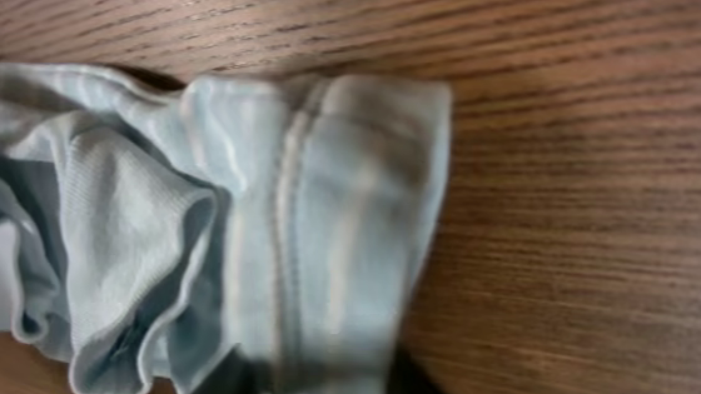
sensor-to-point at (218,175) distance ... 92 mm
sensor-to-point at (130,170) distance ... 99 mm
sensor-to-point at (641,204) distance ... 76 mm
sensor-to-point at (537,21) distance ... 72 mm
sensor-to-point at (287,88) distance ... 87 mm
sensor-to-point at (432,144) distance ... 82 mm
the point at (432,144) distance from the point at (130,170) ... 74 mm
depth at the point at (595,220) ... 80 mm
